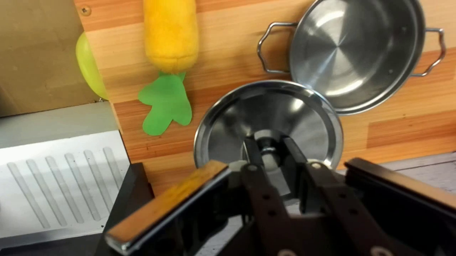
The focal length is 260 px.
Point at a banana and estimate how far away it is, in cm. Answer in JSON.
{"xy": [89, 67], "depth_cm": 29.0}
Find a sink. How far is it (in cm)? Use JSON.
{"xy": [57, 122], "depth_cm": 28.5}
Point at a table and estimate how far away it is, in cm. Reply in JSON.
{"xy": [231, 64], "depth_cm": 22.7}
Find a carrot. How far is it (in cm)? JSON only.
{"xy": [171, 35], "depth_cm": 17.6}
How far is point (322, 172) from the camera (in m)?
0.123
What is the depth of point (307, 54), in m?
0.212
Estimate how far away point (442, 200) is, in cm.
9.4
